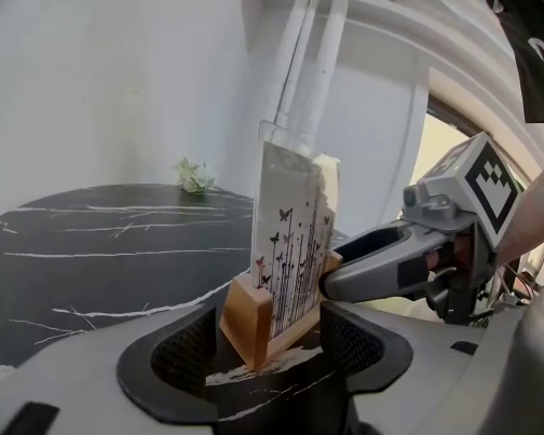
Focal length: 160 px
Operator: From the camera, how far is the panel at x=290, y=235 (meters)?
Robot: 0.108 m
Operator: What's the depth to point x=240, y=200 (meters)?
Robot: 0.501 m
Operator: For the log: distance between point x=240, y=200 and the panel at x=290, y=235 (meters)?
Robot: 0.414 m
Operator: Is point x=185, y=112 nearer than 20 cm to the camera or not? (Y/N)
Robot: N
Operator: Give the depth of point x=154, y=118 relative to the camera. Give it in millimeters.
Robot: 428 mm
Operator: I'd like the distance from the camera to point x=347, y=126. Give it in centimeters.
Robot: 77.5 cm
